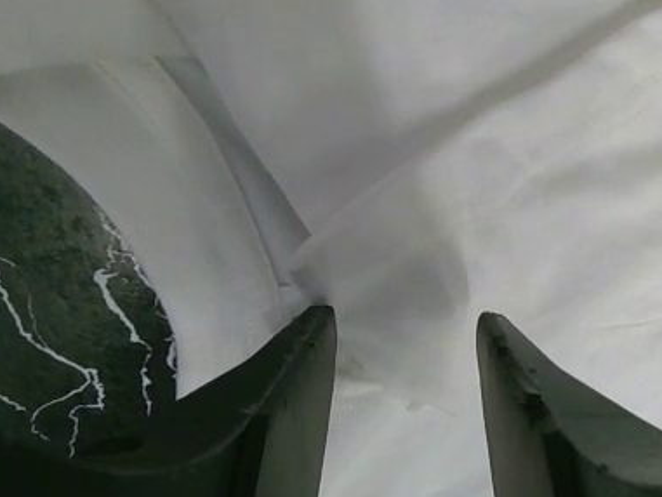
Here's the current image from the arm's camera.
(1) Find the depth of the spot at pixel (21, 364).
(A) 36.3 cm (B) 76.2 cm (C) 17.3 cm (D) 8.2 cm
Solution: (C)
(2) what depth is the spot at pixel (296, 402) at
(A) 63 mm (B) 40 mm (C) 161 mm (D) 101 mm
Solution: (D)
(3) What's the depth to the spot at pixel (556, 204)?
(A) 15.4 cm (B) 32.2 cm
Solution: (A)
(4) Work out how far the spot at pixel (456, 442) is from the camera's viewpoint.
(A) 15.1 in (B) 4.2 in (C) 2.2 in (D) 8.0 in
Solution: (D)
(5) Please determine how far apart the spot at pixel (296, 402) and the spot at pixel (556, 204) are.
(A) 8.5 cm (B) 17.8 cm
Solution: (A)
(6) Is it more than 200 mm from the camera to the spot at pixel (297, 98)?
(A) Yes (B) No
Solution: (B)
